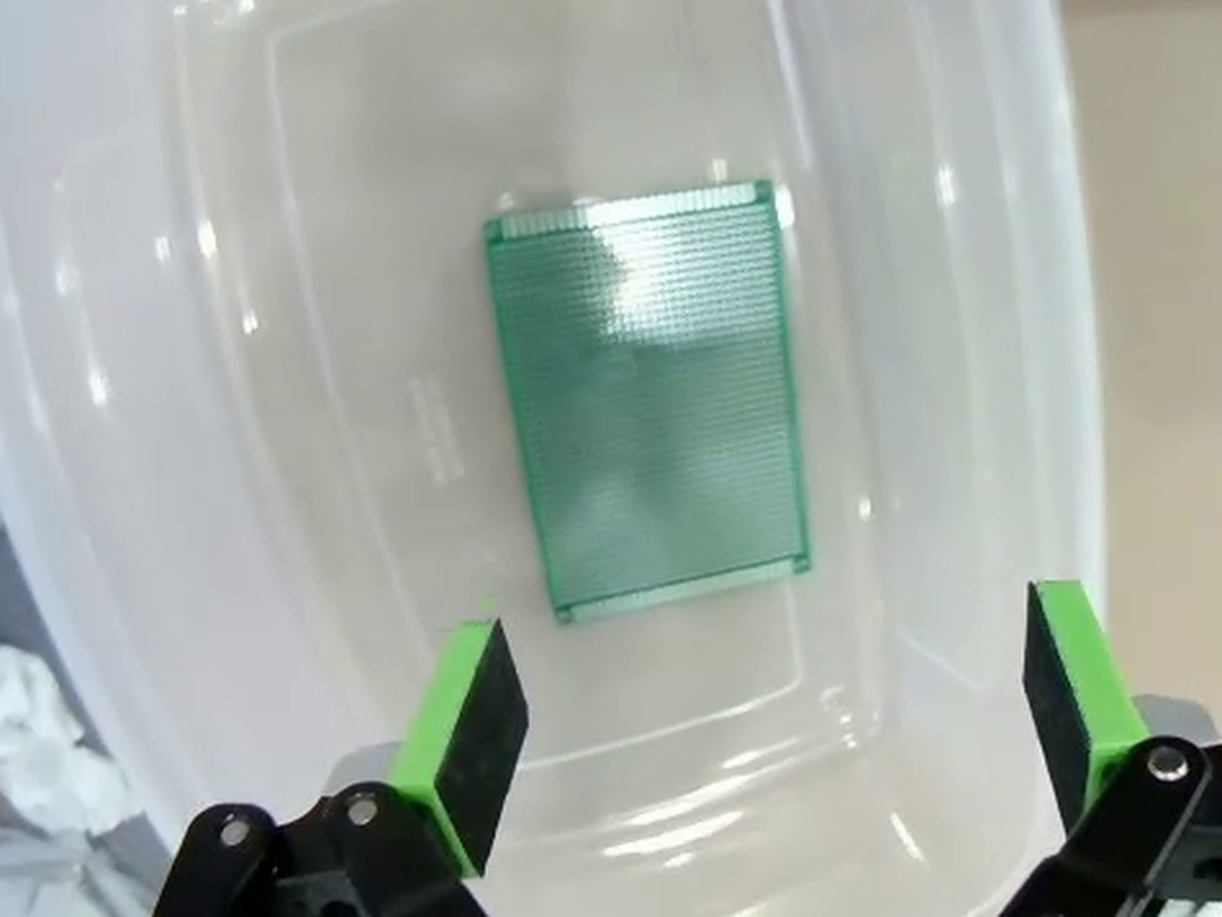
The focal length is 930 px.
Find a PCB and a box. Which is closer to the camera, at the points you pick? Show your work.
PCB: at (653, 401), depth ~ 26.6 cm
Box: at (75, 579), depth ~ 14.7 cm
Depths: 14.7 < 26.6
Answer: box
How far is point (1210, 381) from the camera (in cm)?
32.2
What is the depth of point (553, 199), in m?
0.250
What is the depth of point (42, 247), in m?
0.214
